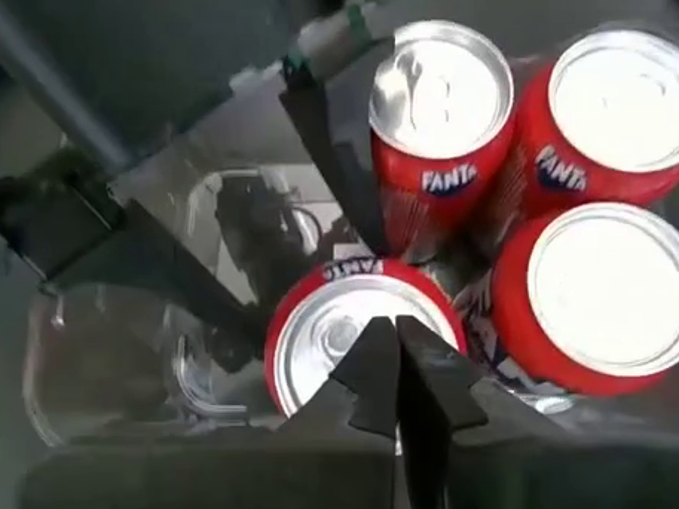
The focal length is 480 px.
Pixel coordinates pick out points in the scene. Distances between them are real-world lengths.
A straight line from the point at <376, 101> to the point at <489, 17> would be 21 cm long.
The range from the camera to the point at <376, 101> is 17 cm.
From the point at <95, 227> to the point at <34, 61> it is 7 cm.
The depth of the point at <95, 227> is 13 cm.
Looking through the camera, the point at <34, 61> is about 7 cm away.
